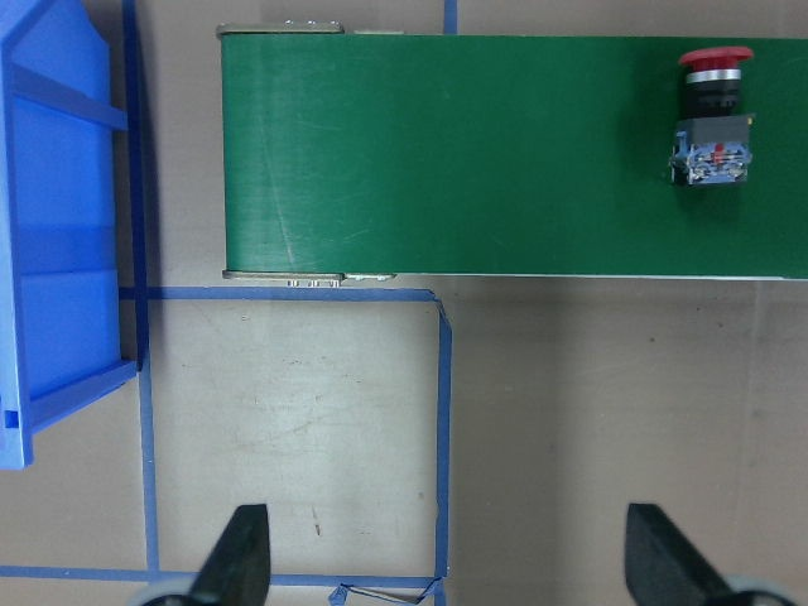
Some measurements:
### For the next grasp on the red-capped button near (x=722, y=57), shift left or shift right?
Right.

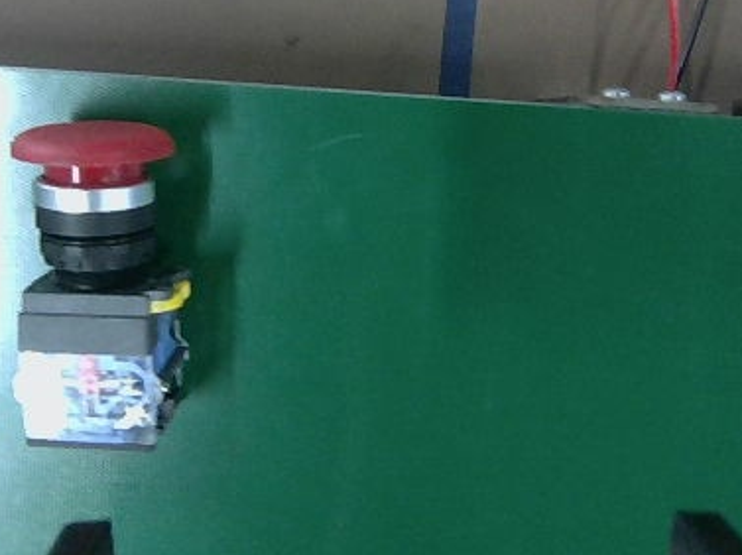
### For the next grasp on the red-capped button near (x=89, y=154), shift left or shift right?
Left.

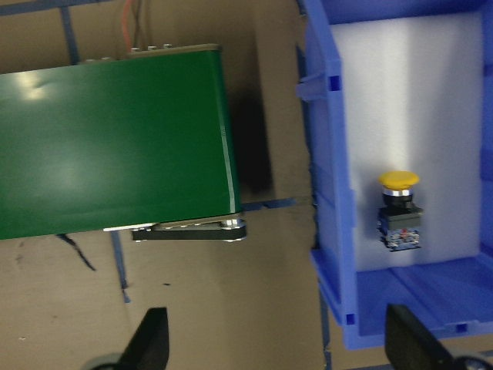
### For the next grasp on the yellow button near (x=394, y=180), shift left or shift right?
Right.

